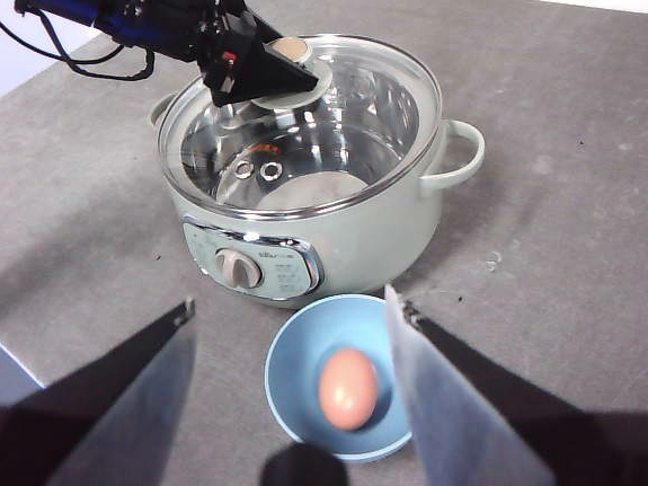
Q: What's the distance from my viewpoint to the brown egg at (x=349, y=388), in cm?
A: Roughly 36.2 centimetres.
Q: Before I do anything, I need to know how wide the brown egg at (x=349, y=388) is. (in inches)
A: Somewhere near 1.7 inches.
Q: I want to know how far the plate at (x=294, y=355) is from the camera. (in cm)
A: About 38.9 centimetres from the camera.
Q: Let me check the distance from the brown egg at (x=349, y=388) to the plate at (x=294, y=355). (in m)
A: Around 0.050 metres, point to point.
